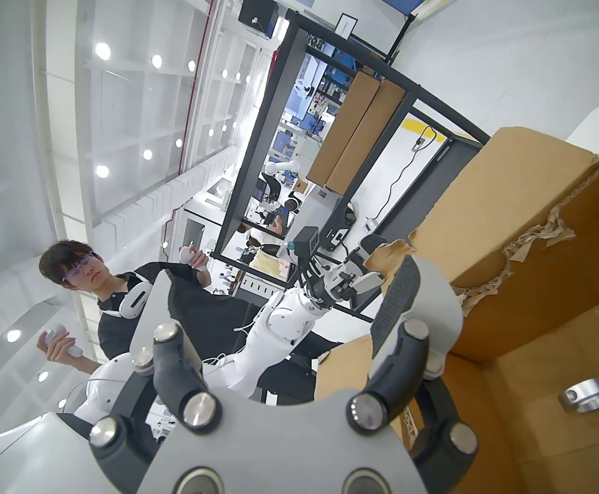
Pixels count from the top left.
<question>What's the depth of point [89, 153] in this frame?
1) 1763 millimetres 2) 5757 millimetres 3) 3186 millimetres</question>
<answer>3</answer>
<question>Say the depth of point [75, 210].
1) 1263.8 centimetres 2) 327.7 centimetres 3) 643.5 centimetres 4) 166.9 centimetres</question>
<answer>2</answer>
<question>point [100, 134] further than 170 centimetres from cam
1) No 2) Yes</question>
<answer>2</answer>
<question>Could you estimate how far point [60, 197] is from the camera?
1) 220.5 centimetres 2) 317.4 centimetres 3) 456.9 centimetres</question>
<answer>2</answer>
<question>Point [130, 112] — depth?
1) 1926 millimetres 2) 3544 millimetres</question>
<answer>2</answer>
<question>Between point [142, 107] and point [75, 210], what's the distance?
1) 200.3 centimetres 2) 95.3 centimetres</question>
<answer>1</answer>
